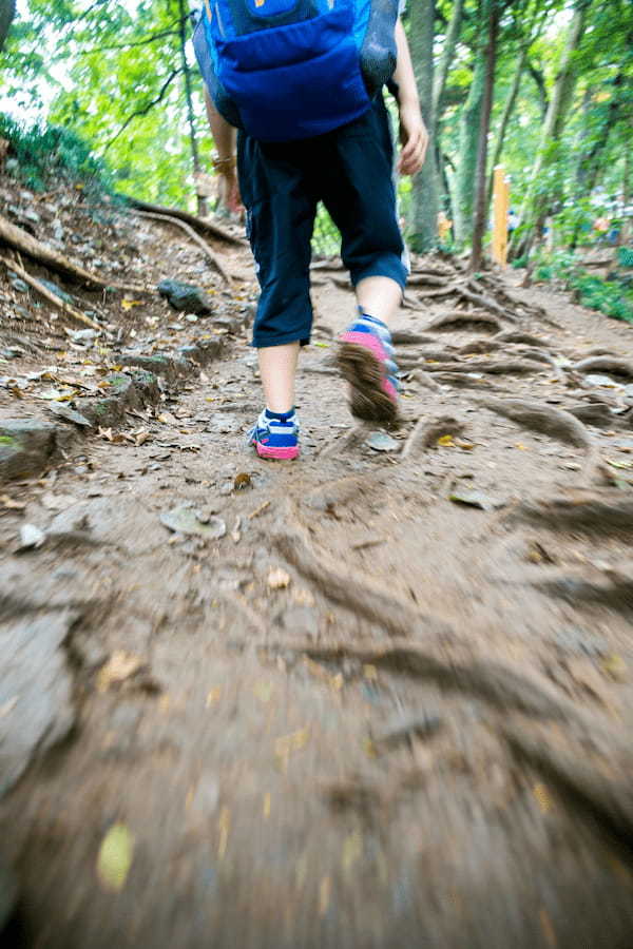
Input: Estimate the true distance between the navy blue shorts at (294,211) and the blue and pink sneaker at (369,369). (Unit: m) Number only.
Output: 0.402
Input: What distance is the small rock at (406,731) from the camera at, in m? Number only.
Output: 0.715
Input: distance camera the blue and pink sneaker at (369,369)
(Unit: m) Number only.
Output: 1.254
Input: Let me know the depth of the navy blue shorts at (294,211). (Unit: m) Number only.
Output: 1.319
